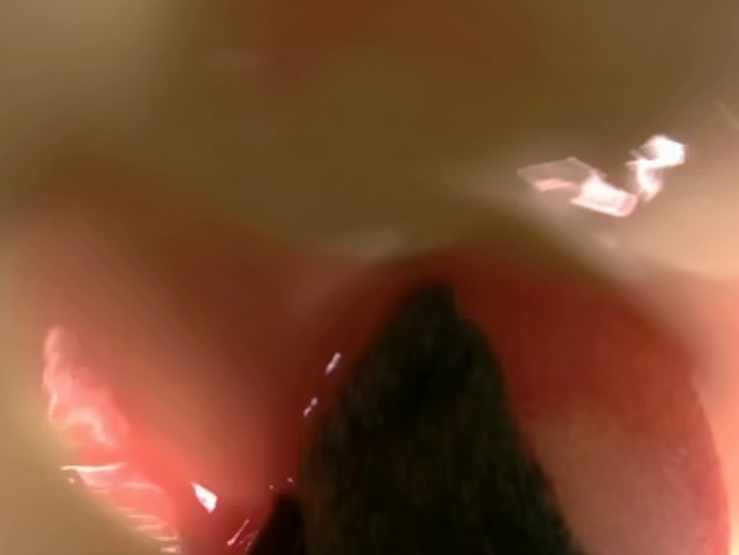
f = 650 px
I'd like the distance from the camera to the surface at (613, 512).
8.2 centimetres
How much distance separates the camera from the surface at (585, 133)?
7.7 centimetres
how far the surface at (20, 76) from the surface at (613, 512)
8.7 centimetres
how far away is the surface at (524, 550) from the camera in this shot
7.5 centimetres
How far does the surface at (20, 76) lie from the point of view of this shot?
6.8 centimetres
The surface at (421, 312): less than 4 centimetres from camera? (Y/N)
N
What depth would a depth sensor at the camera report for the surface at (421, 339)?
8.4 centimetres
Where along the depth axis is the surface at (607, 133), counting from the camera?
7.6 centimetres
